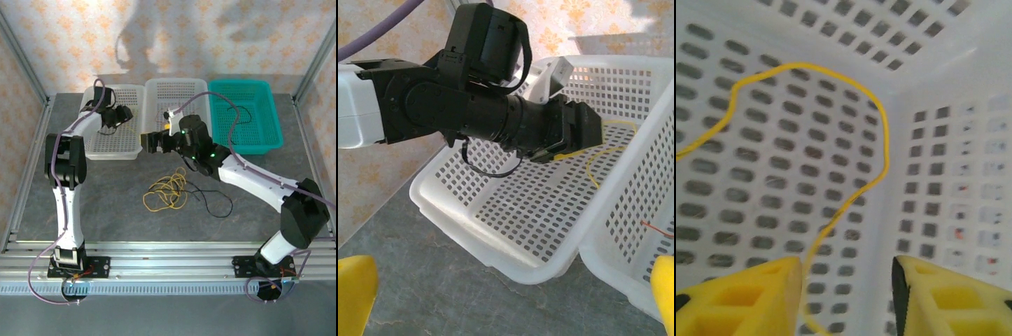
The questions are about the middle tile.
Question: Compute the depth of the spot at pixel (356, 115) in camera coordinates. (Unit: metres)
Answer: 0.201

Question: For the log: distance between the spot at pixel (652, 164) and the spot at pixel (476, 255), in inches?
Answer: 8.6

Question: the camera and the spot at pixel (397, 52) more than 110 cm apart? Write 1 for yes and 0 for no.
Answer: 0

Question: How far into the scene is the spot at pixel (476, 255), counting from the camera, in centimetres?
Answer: 27.7

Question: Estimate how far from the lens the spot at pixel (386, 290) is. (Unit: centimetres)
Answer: 42.6

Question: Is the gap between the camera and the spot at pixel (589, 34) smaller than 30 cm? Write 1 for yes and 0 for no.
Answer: 0

